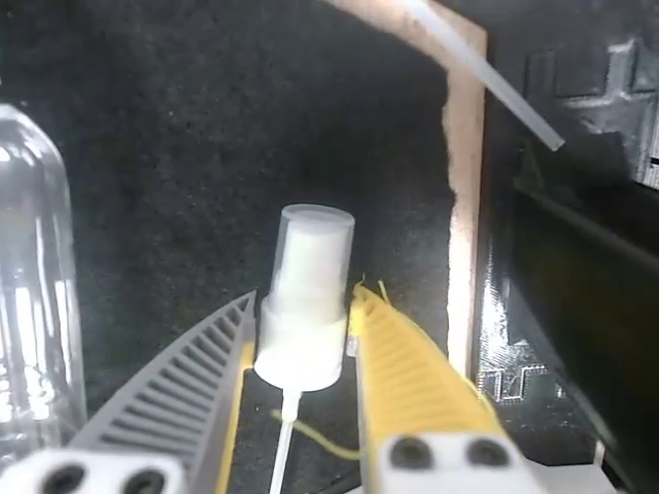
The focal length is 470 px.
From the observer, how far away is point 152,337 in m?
0.139

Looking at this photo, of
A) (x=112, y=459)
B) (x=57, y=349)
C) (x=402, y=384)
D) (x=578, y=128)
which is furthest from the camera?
(x=57, y=349)

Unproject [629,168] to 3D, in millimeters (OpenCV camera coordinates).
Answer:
(79, -18, 118)

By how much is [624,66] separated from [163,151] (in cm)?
11.5

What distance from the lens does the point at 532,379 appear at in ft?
0.458

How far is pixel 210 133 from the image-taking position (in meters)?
0.121

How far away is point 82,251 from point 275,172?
59 mm

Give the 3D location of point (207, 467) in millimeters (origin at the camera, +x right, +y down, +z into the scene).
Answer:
(-19, 39, 81)

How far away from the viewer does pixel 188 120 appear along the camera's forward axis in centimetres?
12.0

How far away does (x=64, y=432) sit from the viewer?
150 mm

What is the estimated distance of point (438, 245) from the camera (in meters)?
0.128

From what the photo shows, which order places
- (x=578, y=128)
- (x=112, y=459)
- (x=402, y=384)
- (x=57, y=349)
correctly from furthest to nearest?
(x=57, y=349)
(x=578, y=128)
(x=402, y=384)
(x=112, y=459)

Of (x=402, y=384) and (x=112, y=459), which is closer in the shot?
(x=112, y=459)

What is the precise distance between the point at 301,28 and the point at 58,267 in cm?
9.3

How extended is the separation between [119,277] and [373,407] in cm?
8.2

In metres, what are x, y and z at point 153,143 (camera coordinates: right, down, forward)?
(-0.042, -0.025, 0.122)

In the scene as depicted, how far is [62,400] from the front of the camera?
0.481 feet

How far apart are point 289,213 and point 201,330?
0.035 meters

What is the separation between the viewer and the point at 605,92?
0.113m

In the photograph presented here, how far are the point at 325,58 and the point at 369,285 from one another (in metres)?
0.062

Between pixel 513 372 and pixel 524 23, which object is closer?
pixel 524 23

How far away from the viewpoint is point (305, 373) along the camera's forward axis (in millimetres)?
118
